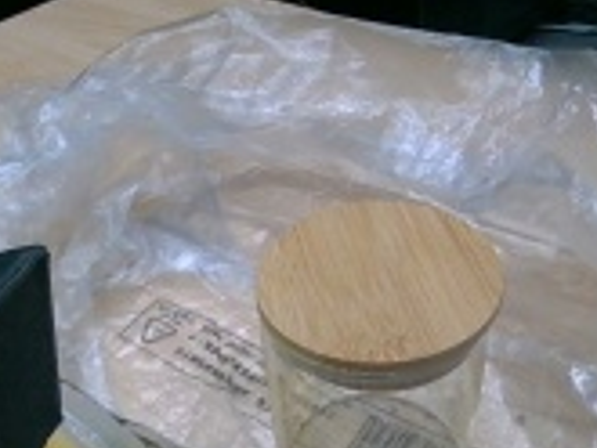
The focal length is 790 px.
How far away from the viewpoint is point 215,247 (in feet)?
1.18

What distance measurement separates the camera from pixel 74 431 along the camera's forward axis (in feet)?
0.71

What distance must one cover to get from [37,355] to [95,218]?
0.803 feet

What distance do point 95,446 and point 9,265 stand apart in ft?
0.45

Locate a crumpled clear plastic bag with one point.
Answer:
(236, 149)

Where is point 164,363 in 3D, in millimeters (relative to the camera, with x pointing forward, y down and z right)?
(314, 56, -54)

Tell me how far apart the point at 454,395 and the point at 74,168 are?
0.19m

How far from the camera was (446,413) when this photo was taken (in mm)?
213

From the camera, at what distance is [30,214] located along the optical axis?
0.30 metres

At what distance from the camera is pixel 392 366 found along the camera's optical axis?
0.19m

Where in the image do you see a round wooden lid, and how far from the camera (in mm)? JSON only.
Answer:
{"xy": [381, 280], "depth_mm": 213}

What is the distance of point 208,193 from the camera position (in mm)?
386

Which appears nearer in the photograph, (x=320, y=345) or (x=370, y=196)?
(x=320, y=345)

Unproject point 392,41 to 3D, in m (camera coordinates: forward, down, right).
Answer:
(0.328, -0.075, 0.039)

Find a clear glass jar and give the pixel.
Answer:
[381,388]

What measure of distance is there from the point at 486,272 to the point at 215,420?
12.6cm

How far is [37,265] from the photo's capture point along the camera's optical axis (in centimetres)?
9.2

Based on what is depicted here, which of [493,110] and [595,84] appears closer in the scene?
[595,84]

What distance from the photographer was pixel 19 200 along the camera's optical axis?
303 millimetres

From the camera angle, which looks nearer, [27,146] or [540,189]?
[540,189]
